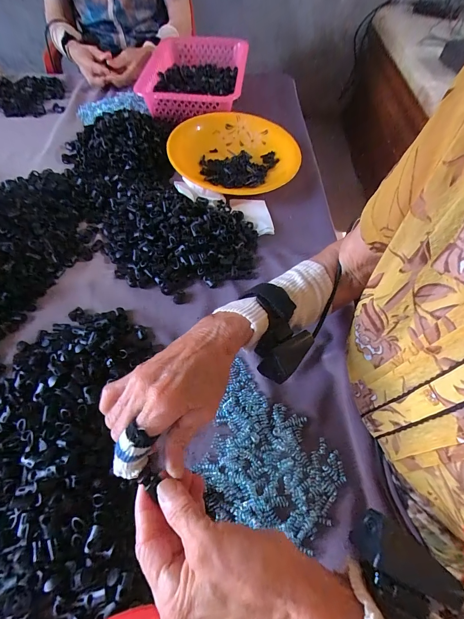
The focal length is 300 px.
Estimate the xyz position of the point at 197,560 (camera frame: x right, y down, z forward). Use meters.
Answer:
(-0.020, 0.150, 0.179)

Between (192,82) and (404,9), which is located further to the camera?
(404,9)

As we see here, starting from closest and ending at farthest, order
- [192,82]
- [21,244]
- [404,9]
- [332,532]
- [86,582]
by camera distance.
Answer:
[86,582] → [332,532] → [21,244] → [192,82] → [404,9]

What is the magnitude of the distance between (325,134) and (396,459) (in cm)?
168.4

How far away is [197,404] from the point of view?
0.228 meters

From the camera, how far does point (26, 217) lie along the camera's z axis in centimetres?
45.8

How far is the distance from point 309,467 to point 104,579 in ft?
0.697

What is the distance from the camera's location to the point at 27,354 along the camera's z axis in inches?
14.47

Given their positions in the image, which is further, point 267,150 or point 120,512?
point 267,150

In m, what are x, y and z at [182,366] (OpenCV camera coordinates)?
(-0.038, 0.043, 0.229)

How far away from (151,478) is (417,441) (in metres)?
0.217

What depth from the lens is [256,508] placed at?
0.968ft

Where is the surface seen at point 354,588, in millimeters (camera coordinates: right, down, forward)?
(80, 182, 195)

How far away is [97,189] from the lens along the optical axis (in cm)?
51.3

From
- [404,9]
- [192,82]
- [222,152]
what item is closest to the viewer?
[222,152]

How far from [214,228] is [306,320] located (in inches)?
8.59

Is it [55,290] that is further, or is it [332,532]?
[55,290]

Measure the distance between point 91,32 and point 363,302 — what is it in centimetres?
102.3

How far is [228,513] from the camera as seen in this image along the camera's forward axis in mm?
293

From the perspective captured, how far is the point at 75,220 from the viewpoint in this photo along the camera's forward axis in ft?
1.621

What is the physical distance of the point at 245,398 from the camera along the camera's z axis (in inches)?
13.95

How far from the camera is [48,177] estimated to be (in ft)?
1.692

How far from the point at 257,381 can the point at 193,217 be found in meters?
0.267
